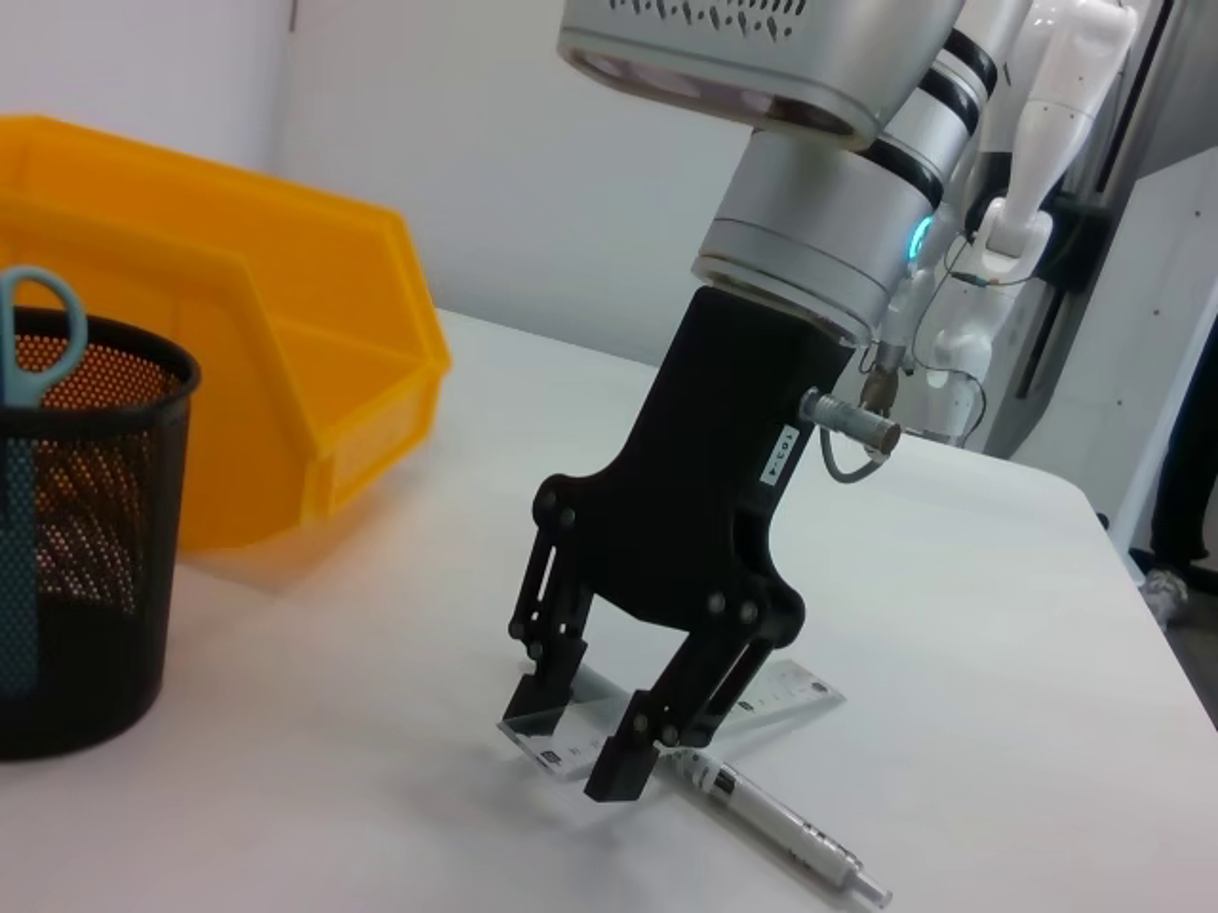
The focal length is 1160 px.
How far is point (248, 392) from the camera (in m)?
0.404
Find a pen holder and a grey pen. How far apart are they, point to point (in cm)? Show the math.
Pen holder: pixel (90, 461), depth ~ 29.4 cm
Grey pen: pixel (712, 778), depth ~ 36.8 cm
Gap across the image ~ 19.2 cm
Depth gap = 36.8 - 29.4 = 7.4 cm
Distance = sqrt(gap across the image**2 + depth gap**2) = sqrt(19.2**2 + 7.4**2) = 20.6 cm
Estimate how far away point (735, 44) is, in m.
0.261
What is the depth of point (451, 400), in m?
0.669
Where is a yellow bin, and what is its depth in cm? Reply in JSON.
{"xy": [290, 286], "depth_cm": 53.2}
